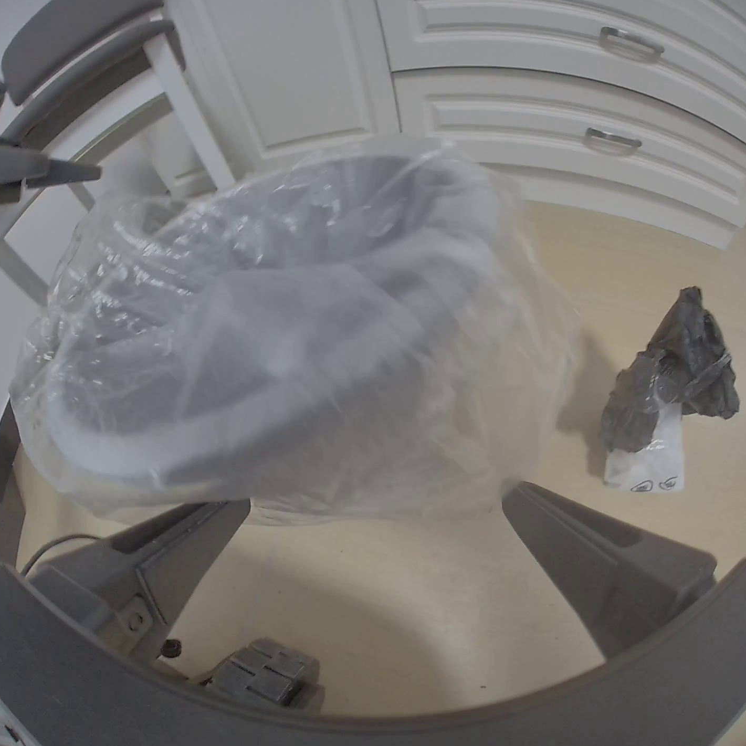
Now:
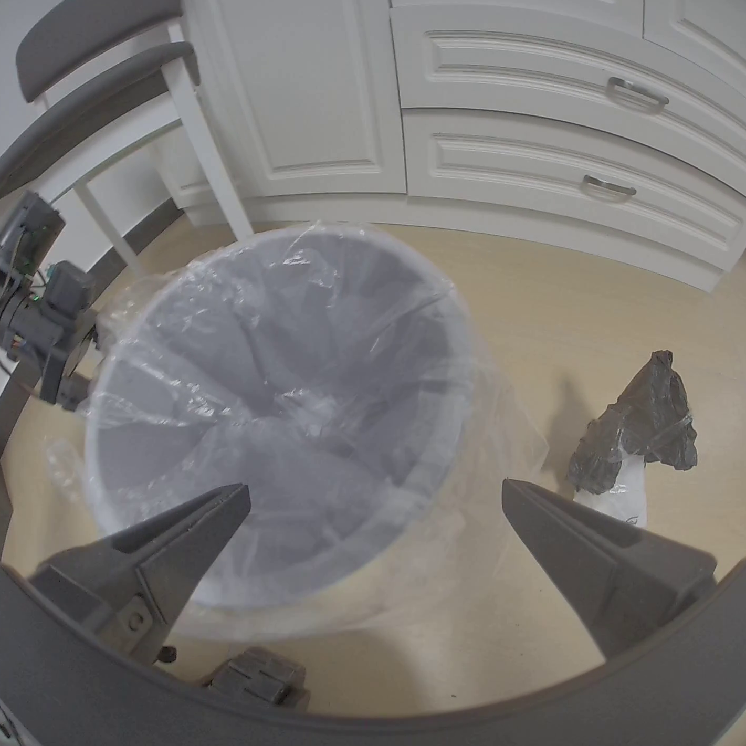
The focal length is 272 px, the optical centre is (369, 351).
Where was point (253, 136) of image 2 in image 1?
[243, 116]
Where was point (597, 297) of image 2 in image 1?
[611, 253]
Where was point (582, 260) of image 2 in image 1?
[593, 217]
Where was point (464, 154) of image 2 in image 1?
[461, 113]
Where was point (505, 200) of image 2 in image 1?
[508, 158]
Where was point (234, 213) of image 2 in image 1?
[226, 183]
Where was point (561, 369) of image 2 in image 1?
[581, 325]
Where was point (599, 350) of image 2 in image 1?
[619, 305]
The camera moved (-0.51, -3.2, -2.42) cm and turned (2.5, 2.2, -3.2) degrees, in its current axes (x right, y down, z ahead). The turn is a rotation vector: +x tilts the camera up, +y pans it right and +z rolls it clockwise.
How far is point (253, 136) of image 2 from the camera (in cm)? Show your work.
In image 1: (243, 116)
Lens distortion: too large to triangulate
Depth by eye ~ 50.5 cm
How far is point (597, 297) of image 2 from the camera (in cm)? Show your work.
In image 1: (611, 253)
Lens distortion: too large to triangulate
Depth by eye ~ 41.6 cm
